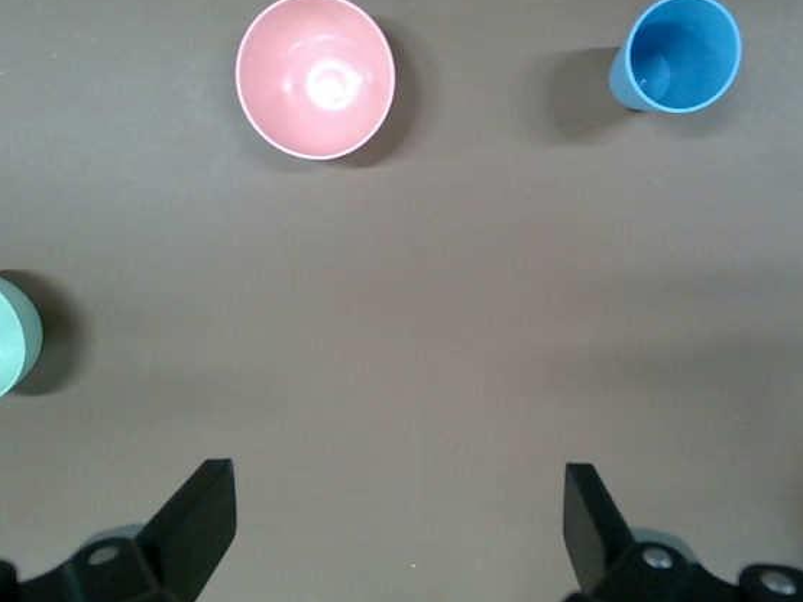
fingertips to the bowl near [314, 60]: 45 centimetres
